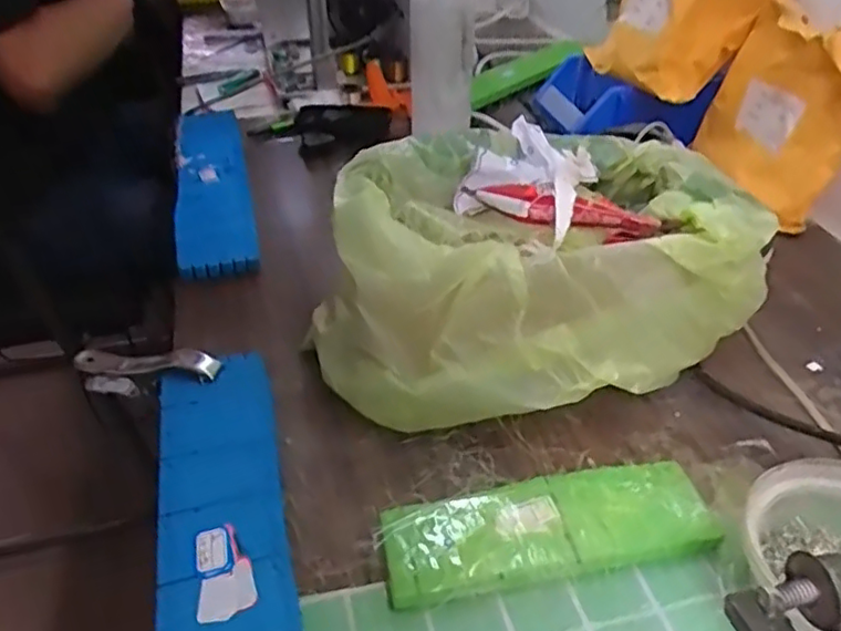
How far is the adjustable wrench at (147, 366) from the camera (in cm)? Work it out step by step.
Edges: (73, 359), (222, 365)
Actual size parallel to the image plane ≈ 10.6 cm
Size in the image = √((222 - 73)² + (365 - 359)²) = 149 px
Focal length ≈ 690 px
Distance = focal length · actual size / size in the image = 690 · 10.6 / 149 = 49.1 cm
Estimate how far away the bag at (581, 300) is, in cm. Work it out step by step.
Edges: (313, 312), (766, 264)
Actual size parallel to the image plane ≈ 32.3 cm
Size in the image = √((766 - 313)² + (312 - 264)²) = 456 px
Distance = focal length · actual size / size in the image = 690 · 32.3 / 456 = 48.9 cm
